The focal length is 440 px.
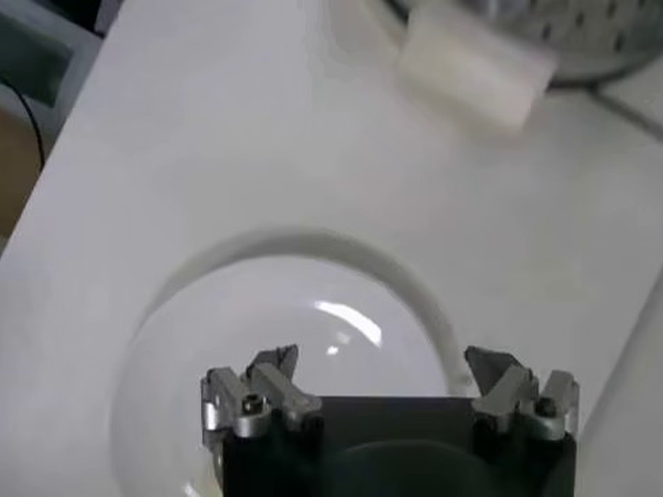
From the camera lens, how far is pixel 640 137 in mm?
453

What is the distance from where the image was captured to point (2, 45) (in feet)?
2.83

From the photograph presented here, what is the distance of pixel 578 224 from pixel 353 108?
0.877 ft

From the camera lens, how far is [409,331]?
427 mm

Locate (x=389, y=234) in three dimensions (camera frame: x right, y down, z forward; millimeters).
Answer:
(58, -14, 439)

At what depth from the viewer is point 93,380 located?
1.385 feet

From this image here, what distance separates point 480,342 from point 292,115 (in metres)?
0.30

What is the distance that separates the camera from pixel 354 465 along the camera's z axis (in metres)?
0.13

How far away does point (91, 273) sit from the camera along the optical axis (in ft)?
1.37

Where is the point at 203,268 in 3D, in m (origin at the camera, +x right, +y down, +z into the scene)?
(-0.120, 0.018, 0.427)

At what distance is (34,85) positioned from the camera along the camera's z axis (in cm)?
87.2

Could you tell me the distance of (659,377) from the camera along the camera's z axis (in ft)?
1.51

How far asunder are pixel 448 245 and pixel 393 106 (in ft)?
0.49

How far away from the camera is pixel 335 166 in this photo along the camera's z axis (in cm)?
43.2

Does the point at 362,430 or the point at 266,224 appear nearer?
the point at 362,430

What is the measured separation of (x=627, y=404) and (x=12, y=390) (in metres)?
0.62

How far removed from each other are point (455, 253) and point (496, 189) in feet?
0.26

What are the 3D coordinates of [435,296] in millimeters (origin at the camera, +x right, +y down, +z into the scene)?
(107, 49, 446)

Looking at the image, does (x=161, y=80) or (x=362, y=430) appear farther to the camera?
(x=161, y=80)

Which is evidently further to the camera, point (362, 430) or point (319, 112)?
point (319, 112)

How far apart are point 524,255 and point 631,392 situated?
199 millimetres
